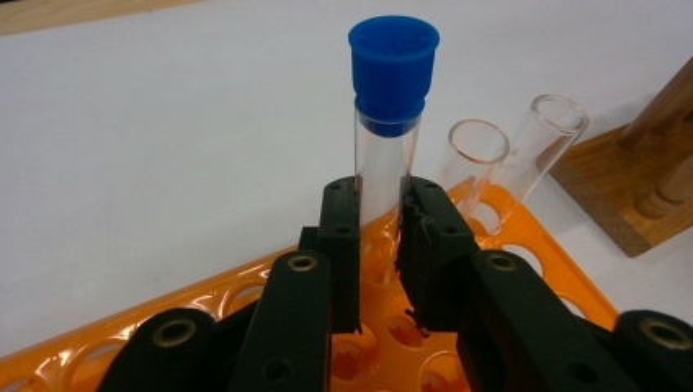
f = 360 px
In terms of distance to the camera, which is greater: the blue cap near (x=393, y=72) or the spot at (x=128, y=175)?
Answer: The spot at (x=128, y=175).
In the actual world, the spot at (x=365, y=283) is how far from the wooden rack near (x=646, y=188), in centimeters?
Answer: 18.2cm.
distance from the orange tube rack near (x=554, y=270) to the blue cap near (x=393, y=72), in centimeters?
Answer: 10.7cm.
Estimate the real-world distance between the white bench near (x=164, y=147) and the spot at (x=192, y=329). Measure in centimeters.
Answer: 18.1cm.
